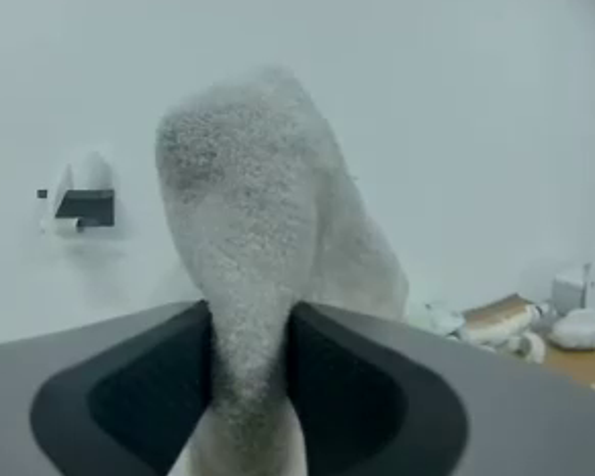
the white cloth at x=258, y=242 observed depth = 0.104 m
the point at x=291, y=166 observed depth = 0.107 m
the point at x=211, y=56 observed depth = 0.679 m
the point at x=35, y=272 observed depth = 0.677 m
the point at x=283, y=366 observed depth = 0.109 m
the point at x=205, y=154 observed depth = 0.105 m
